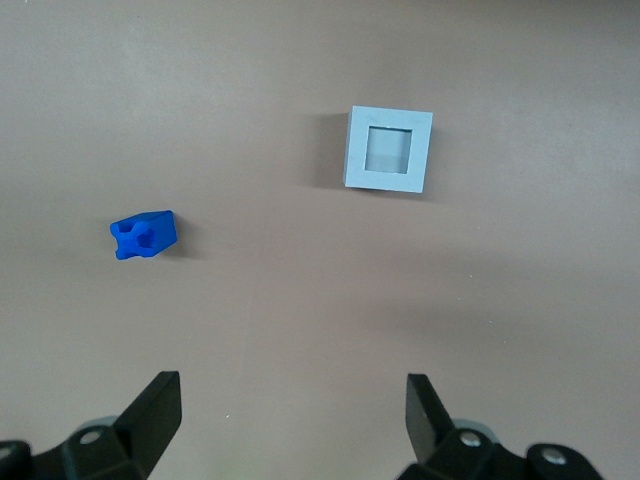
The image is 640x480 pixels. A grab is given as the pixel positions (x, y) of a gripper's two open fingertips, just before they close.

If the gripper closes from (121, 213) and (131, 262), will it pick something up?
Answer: Yes

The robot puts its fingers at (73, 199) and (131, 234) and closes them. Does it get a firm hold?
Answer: No

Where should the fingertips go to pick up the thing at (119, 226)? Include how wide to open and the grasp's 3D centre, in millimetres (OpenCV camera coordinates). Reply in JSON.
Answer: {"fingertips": [[135, 206], [145, 264]], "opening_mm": 75, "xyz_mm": [-232, -5, 484]}

